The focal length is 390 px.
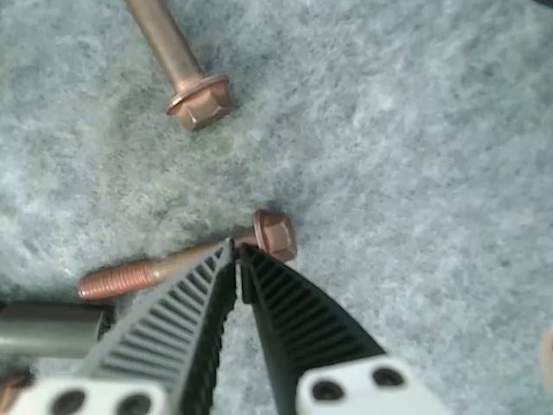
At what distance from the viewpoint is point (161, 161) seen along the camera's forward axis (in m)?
0.129

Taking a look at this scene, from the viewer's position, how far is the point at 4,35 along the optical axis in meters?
0.120

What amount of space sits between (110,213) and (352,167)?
0.278ft

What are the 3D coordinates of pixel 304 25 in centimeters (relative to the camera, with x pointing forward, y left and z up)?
(12.1, -0.9, 5.8)

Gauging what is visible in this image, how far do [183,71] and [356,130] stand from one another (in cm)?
5.8

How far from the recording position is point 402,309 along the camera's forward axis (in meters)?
0.148

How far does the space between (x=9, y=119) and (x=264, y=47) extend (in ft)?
0.281

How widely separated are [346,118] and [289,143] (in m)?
0.021

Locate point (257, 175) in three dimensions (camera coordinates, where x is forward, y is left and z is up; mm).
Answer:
(132, 6, 12)

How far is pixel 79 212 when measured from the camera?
0.135m

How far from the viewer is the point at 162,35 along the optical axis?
0.111 metres

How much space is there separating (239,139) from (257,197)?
0.068 feet

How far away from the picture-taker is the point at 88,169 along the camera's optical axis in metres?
0.130

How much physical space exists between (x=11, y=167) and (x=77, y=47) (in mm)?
46

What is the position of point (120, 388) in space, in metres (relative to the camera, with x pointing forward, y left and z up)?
(0.071, 0.028, -0.032)

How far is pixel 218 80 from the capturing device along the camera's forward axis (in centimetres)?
11.4

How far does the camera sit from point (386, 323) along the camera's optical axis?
5.90 inches

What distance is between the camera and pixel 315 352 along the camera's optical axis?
0.286 ft
